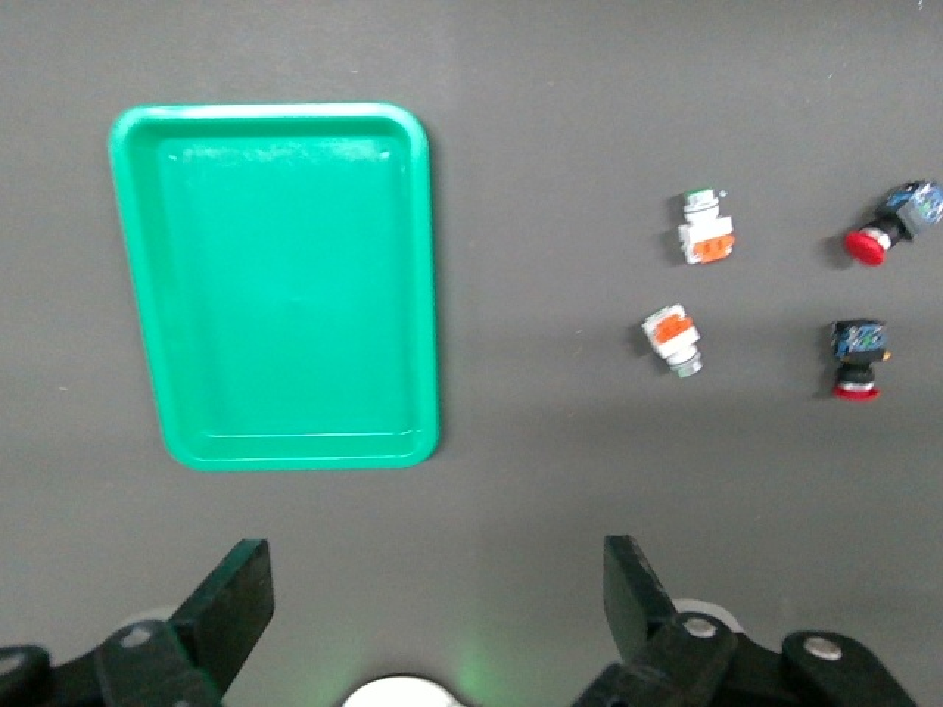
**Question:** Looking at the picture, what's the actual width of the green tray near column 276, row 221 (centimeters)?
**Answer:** 26.6cm

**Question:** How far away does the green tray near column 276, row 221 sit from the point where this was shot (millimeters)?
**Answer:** 518mm

